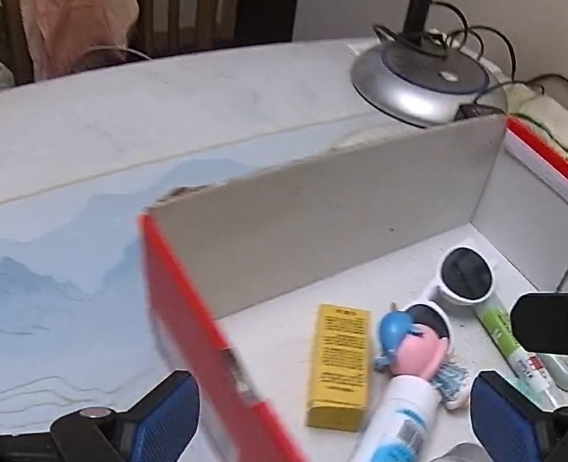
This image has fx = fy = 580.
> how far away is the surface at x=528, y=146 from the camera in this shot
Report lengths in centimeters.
Roughly 39.2 cm.
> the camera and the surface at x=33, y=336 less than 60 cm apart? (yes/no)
Yes.
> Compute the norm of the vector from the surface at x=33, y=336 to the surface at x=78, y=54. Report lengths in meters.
Roughly 0.863 m.
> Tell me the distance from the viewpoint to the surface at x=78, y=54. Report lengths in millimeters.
Roughly 1066 mm.
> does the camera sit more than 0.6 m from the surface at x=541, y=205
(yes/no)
No.
